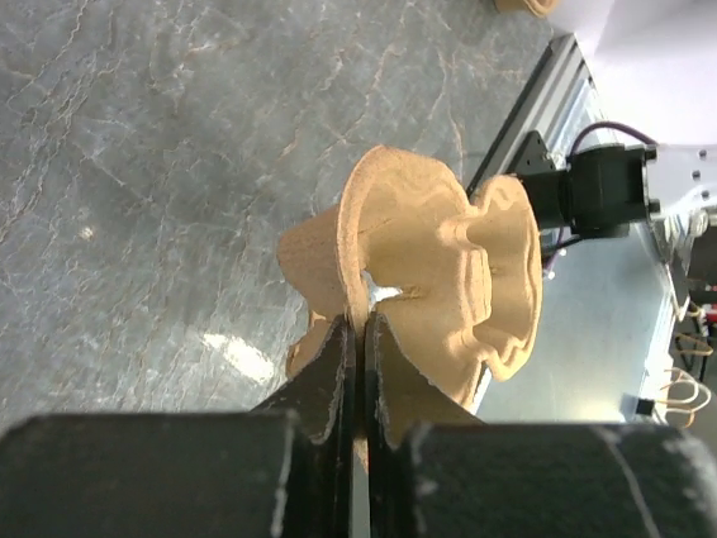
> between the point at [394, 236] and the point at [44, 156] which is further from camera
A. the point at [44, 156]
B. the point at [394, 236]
A
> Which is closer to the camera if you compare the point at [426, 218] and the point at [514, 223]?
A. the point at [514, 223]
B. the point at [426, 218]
B
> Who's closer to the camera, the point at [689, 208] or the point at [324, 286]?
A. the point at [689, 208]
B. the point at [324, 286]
B
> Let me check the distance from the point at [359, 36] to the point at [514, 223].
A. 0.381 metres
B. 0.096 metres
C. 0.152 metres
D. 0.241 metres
D
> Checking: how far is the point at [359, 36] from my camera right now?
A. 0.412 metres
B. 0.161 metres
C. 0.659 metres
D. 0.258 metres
A
